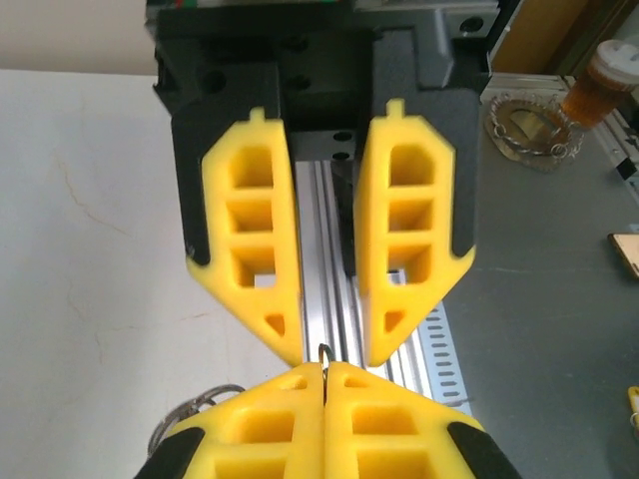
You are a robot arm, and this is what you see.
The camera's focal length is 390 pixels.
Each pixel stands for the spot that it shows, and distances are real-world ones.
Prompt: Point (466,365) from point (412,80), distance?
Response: 16.9 in

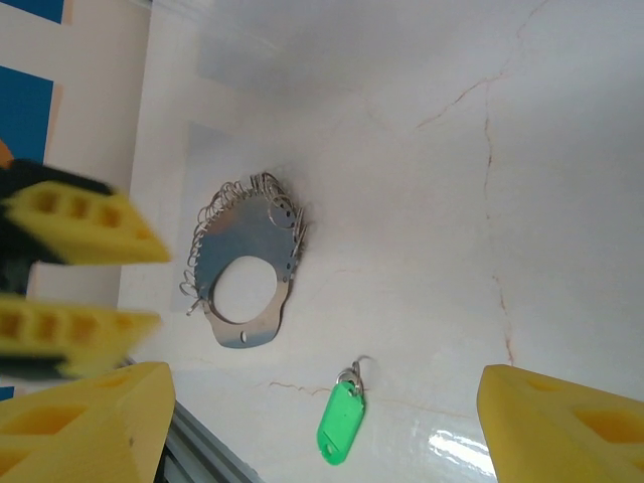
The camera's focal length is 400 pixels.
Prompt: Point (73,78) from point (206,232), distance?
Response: 22.9 in

